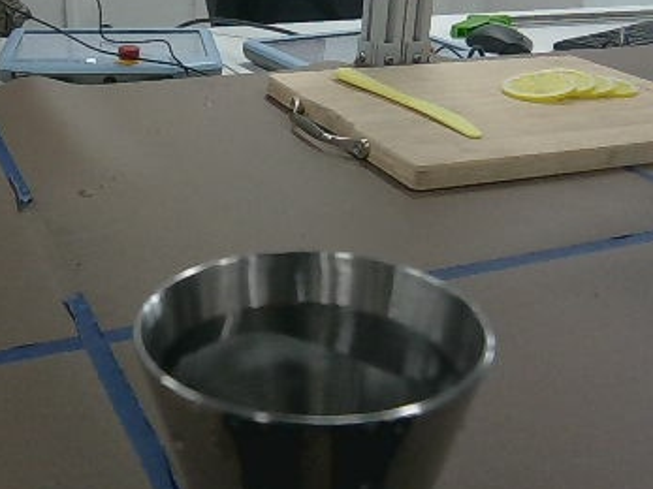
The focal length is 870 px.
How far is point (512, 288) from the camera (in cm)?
43.5
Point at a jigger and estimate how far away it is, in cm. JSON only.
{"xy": [315, 375], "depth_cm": 19.5}
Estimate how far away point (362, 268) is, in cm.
20.0
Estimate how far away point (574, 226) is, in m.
0.507
